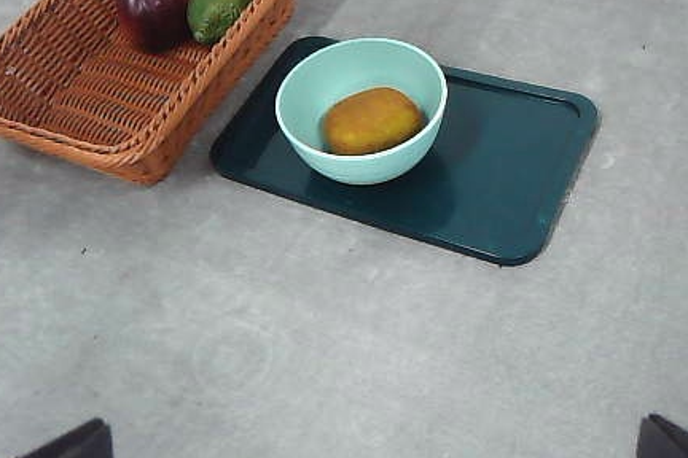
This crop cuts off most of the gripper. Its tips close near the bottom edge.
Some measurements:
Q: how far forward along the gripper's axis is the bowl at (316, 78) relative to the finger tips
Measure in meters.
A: 0.443 meters
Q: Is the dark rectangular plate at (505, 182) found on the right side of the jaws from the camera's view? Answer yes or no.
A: yes
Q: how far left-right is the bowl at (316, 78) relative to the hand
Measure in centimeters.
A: left 4.3 centimeters
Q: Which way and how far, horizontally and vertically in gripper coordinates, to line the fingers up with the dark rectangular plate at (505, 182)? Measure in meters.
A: right 0.094 meters, down 0.056 meters
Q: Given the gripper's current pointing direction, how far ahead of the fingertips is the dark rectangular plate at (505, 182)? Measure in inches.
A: 15.6 inches
